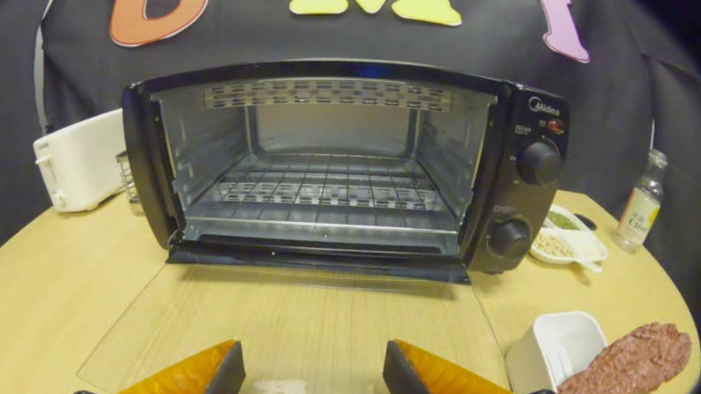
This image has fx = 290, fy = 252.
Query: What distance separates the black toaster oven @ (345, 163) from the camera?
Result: Relative to the camera, the black toaster oven @ (345, 163) sits at a depth of 418mm.
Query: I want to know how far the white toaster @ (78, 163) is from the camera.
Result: From the lens, the white toaster @ (78, 163) is about 304mm away.
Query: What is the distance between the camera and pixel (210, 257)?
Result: The picture puts pixel (210, 257) at a depth of 232mm.
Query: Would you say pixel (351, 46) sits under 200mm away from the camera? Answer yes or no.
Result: no
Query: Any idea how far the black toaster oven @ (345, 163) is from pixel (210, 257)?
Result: Measured in 3D, the distance from the black toaster oven @ (345, 163) to pixel (210, 257) is 248mm.
